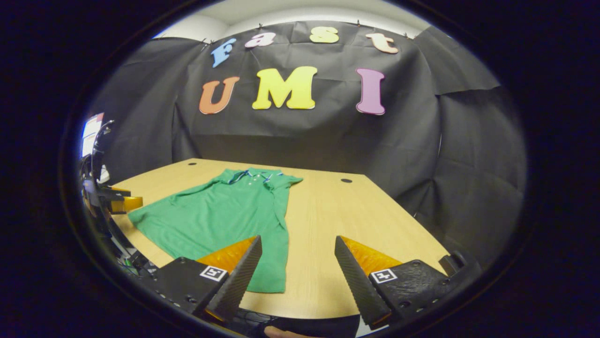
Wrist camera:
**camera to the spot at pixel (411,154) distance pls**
65.2 centimeters from the camera.

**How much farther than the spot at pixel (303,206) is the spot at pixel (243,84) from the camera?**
About 29.7 centimeters.

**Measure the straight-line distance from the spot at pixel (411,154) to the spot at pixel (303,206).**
approx 67.5 centimeters

